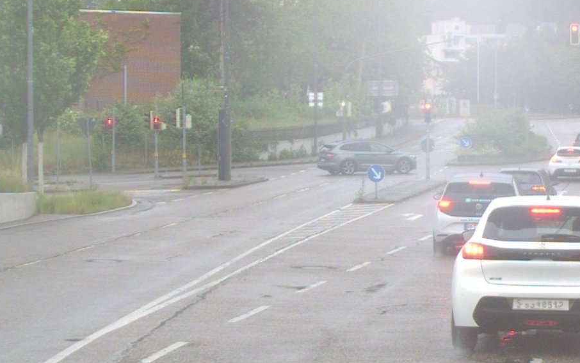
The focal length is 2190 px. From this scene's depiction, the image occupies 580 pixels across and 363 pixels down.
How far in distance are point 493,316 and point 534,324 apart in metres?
0.39

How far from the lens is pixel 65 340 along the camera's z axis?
20.2m

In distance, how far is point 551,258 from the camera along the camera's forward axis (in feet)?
62.7

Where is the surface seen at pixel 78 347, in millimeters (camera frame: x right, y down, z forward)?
(-1843, 1440, 19119)

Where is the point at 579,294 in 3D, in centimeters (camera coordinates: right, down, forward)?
(251, 97, 1901)

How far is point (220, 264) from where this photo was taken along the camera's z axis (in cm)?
3495

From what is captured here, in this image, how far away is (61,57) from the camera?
6262 cm

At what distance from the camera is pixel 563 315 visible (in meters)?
19.0

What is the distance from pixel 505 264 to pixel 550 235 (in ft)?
1.58

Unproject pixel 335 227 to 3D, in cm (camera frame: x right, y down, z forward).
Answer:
(100, 102, 4886)

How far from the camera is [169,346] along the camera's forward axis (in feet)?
63.9

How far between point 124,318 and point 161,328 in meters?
1.34

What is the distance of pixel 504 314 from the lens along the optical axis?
62.8 feet

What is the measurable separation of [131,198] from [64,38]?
615 cm

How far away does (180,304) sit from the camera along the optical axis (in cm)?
2568

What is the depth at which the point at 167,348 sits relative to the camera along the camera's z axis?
63.2 feet
